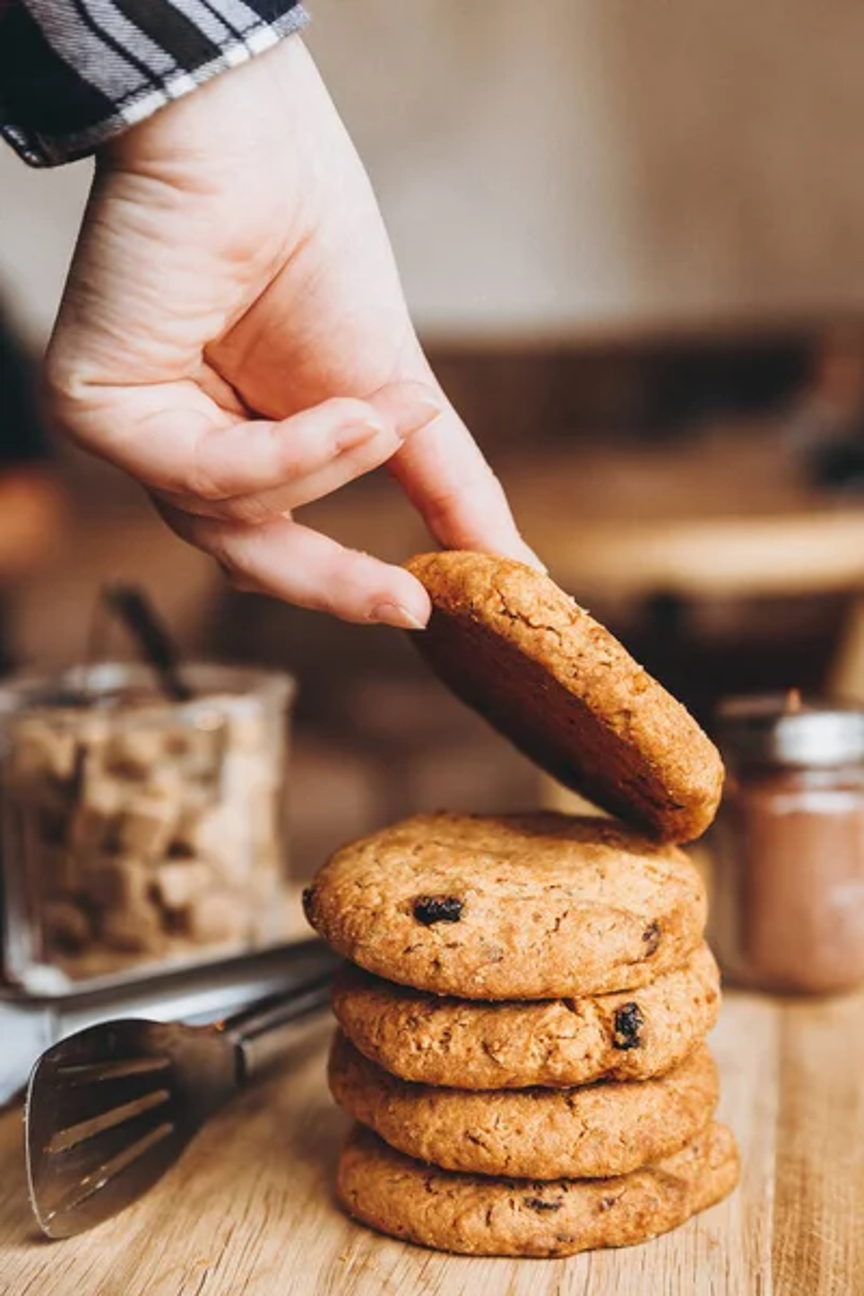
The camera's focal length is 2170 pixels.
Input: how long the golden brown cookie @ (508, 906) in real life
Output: 0.08 meters
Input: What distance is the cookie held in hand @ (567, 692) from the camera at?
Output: 0.42 meters
